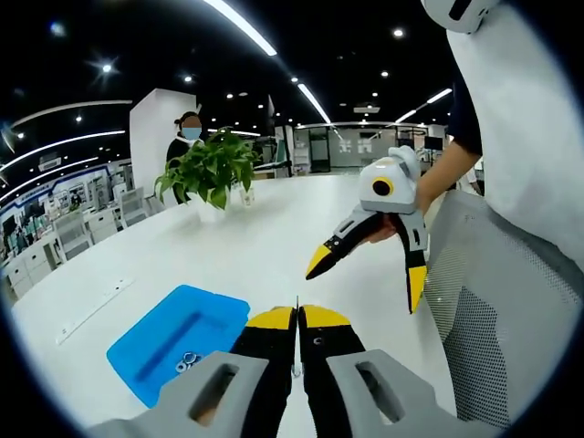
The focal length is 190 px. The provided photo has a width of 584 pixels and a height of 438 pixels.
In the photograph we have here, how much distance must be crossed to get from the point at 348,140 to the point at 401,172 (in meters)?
5.611

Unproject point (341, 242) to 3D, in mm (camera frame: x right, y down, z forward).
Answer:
(60, 30, 247)

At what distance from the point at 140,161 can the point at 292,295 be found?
144.10 inches

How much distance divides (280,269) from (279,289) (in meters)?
0.061

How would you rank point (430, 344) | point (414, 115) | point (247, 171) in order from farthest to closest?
point (414, 115), point (247, 171), point (430, 344)

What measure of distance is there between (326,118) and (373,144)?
5.222ft

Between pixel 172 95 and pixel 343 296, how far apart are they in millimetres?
3909

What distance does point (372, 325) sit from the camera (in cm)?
20.5

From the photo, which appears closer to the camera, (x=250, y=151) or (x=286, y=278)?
(x=286, y=278)

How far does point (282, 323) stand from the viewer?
88mm

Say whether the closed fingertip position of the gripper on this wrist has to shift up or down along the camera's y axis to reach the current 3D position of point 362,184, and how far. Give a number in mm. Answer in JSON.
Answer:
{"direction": "up", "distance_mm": 103}

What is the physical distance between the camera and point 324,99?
4422 mm

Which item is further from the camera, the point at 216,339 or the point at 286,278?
the point at 286,278

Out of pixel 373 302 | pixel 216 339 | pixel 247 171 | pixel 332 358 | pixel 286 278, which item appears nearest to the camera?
pixel 332 358

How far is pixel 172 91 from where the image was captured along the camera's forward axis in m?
2.359

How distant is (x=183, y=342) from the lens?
0.600 feet

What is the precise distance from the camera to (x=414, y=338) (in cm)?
16.7

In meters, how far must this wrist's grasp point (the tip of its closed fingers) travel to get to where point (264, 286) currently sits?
0.211

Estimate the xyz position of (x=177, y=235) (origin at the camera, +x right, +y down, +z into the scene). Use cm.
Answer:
(-41.0, 5.6, 57.4)

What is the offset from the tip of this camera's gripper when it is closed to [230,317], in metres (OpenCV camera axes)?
(-0.087, 0.066, 0.097)

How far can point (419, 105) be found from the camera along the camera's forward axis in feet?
13.124

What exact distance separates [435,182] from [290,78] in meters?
4.256

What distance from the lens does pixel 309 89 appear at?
3.876 metres

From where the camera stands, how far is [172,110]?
2465mm

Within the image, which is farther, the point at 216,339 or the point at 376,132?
the point at 376,132

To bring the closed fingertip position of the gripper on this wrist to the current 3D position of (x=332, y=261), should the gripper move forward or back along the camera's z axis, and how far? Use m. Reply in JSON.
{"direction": "forward", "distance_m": 0.130}

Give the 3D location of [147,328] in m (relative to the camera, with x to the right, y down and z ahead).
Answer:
(-0.185, 0.135, 0.156)
